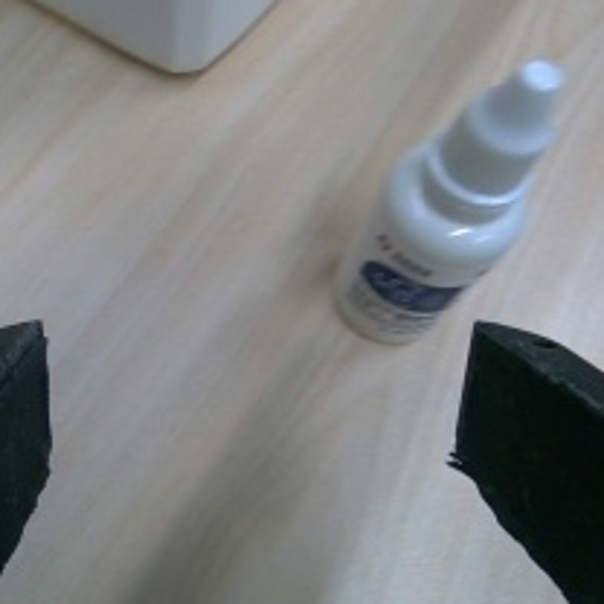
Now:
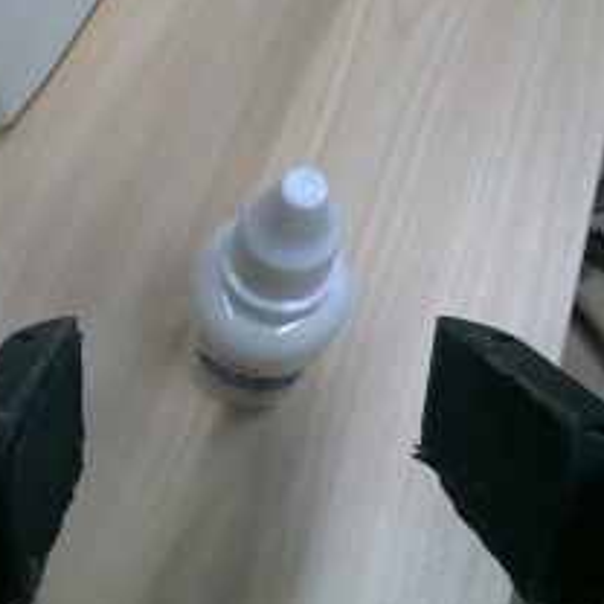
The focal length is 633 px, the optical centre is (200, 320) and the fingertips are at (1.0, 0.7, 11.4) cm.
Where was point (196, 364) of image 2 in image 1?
[348, 285]
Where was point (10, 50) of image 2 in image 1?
out of view
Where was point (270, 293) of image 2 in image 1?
[472, 183]
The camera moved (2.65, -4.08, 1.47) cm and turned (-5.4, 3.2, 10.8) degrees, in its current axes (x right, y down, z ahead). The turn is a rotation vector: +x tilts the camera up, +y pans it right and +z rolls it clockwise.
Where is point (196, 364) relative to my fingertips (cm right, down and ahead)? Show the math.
Match in image 1: (348, 285)
Lens distortion: small
Without the rotation = (348, 285) rotated by (5.4, -3.2, -10.8) degrees = (298, 202)
Disparity in y = 202 - 364 = -162 px
Pixels from centre = 202 - 320 = -118 px
Depth = (focal length * move down - pixels from centre * move ahead) / disparity = (633 * (-4.08) - (-118) * 1.47) / (-162) = (-2582.64 - (-173.46)) / (-162) = -2409.18 / (-162) = 14.9 cm
Right of the camera = (x - centre x) * depth / focal length = (196 - 200) * 14.9 / 633 = -0.1 cm
Down from the camera = (y - centre y) * depth / focal length = (364 - 320) * 14.9 / 633 = 1.0 cm
Offset = (right, down, depth) - fingertips = (-0.1, 1.0, 14.9) - (1.0, 0.7, 11.4) = (-1.1, 0.3, 3.5) cm
If I closed now, would that point be between the fingertips? no
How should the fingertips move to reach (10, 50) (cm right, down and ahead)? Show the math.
Match in image 1: out of view, so can't triangulate
Estimated depth ≈ 15.6 cm
Right of the camera = (x - centre x) * depth / focal length = (10 - 200) * 15.6 / 633 = -4.7 cm
Down from the camera = (y - centre y) * depth / focal length = (50 - 320) * 15.6 / 633 = -6.7 cm
Offset = (right, down, depth) - fingertips = (-4.7, -6.7, 15.6) - (1.0, 0.7, 11.4) = (-5.7, -7.4, 4.2) cm
If I closed now, would that point be between the fingertips? no
